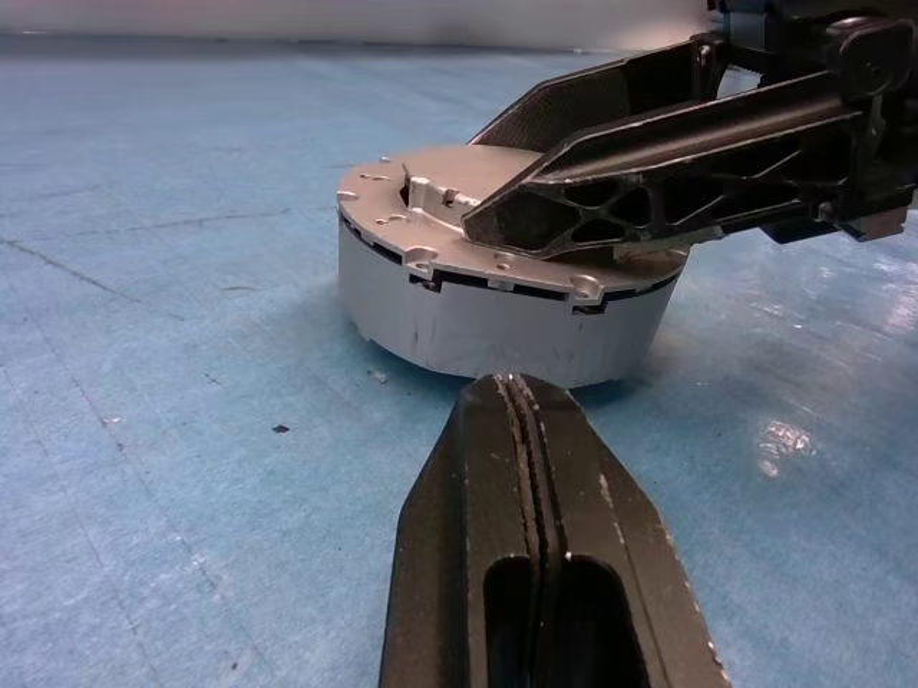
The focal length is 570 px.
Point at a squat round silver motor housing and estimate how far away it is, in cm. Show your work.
Pixel: (466, 308)
Edge pixels: (339, 246), (674, 282)
Size in pixels = √((674 - 339)² + (282 - 246)²) = 337 px
Real size ≈ 8.2 cm
Distance = focal length × real size / size in pixels = 570 × 8.2 / 337 = 13.9 cm
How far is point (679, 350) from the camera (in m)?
0.175
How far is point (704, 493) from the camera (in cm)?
12.4
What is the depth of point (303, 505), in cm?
11.0
